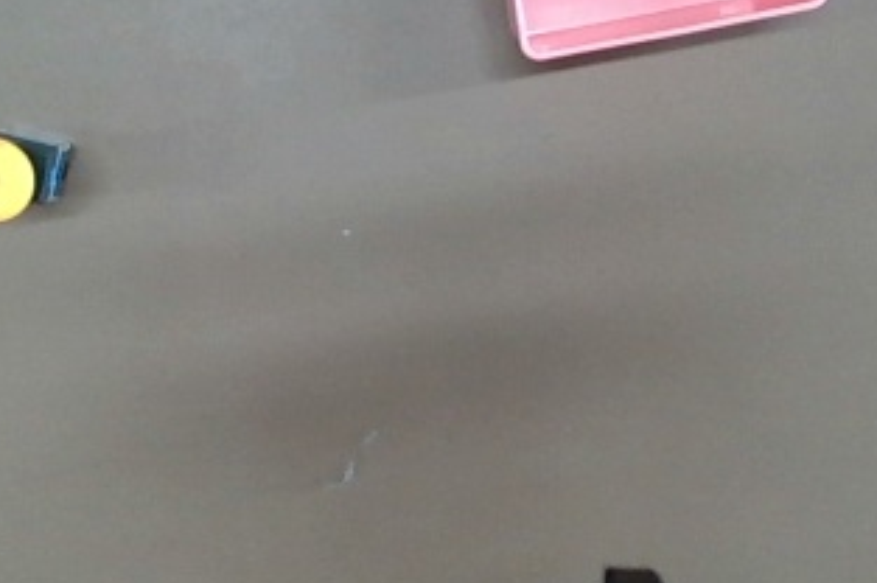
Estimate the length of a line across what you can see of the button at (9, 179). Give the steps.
True size ≈ 3.8 cm
Endpoints: (9, 135), (9, 220)
Size in the image = 220 - 135 = 85 px
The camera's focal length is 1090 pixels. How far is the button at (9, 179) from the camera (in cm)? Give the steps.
Depth = focal length × true size / size in the image = 1090 × 3.8 / 85 = 48.7 cm
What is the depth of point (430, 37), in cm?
56.5
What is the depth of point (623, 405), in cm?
59.6
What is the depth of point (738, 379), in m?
0.595
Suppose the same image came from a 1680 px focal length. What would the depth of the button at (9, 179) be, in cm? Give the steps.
Depth = focal length × true size / size in the image = 1680 × 3.8 / 85 = 75.1 cm
